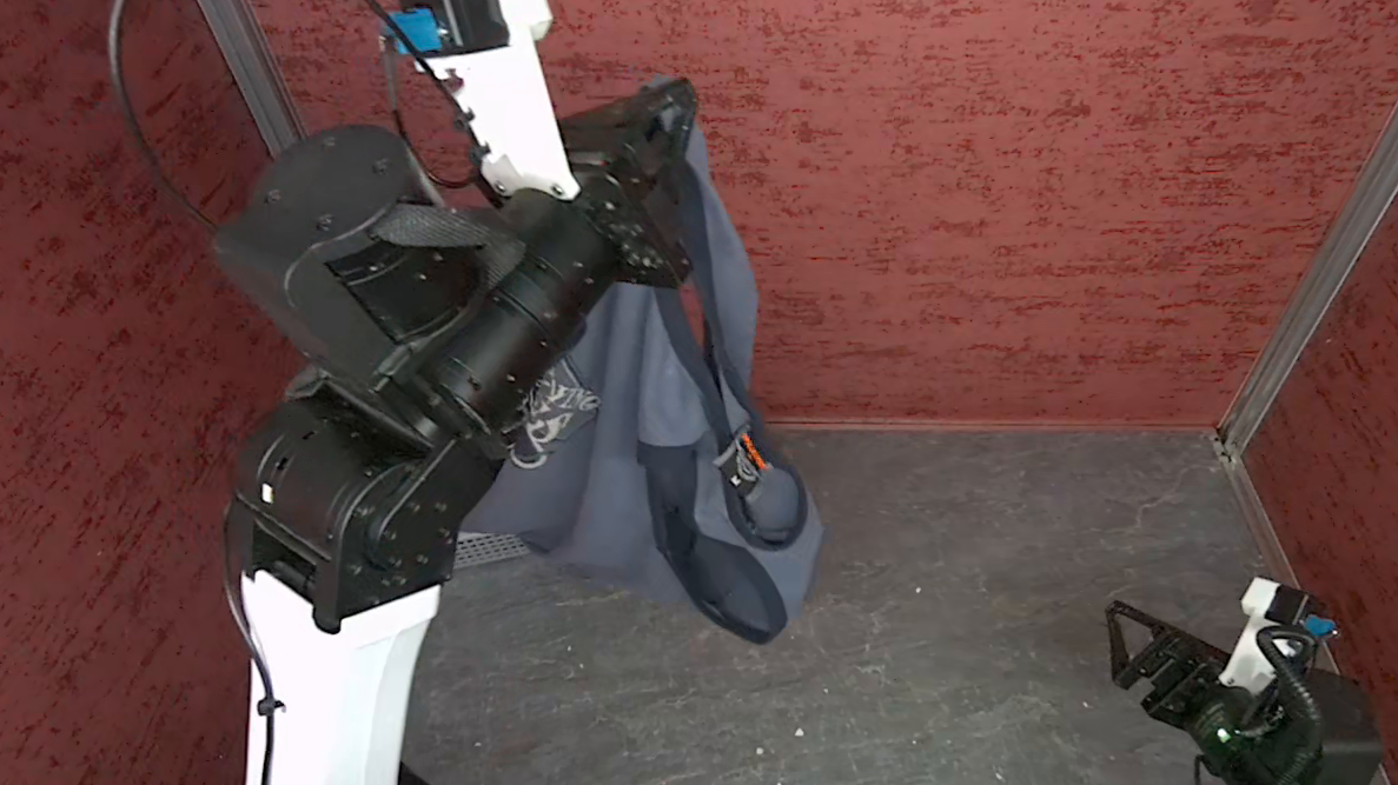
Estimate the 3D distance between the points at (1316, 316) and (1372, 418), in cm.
17.3
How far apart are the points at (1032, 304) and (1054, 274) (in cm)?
4.8
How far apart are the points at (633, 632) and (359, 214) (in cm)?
78.7
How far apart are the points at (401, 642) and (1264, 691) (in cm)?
65.3
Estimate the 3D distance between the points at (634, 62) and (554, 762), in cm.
73.8
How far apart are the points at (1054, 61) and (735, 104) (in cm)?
33.1
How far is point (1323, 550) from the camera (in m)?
1.092
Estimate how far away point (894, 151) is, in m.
0.941
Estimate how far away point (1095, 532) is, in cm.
113.5
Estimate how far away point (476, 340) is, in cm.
34.8
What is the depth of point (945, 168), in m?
0.966
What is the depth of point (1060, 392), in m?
1.228
